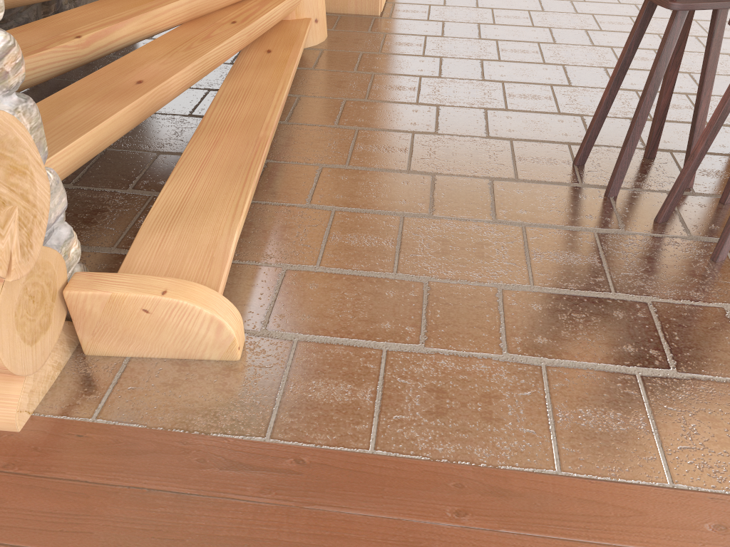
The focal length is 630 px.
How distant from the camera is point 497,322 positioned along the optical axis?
222 cm

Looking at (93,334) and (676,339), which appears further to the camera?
(676,339)

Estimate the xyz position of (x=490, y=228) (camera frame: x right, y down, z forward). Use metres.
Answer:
(0.53, -0.19, 2.68)

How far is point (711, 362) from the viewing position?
2087 mm

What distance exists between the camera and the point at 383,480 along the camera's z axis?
1.71m

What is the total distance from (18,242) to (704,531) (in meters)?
1.87

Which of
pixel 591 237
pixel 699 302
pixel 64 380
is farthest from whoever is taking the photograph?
pixel 591 237

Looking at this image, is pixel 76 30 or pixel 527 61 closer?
pixel 76 30

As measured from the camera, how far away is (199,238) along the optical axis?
2.24 metres

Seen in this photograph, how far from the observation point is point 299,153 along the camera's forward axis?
3174 mm

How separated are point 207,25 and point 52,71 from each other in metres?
0.98

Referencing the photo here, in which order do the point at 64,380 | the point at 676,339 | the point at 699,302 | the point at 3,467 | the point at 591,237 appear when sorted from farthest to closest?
1. the point at 591,237
2. the point at 699,302
3. the point at 676,339
4. the point at 64,380
5. the point at 3,467

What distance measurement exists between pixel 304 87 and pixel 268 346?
7.27 feet

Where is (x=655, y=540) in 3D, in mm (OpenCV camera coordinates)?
(731, 672, 1591)

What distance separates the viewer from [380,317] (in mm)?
2224

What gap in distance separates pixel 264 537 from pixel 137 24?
2535 mm

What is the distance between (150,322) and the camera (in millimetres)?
1946

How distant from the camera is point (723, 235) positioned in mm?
2478

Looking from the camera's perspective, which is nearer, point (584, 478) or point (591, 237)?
point (584, 478)

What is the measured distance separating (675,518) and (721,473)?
0.74 ft

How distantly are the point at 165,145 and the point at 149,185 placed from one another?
398mm

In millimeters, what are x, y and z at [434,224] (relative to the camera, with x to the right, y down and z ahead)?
(296, -208, 2695)

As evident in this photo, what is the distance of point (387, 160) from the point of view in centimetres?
314
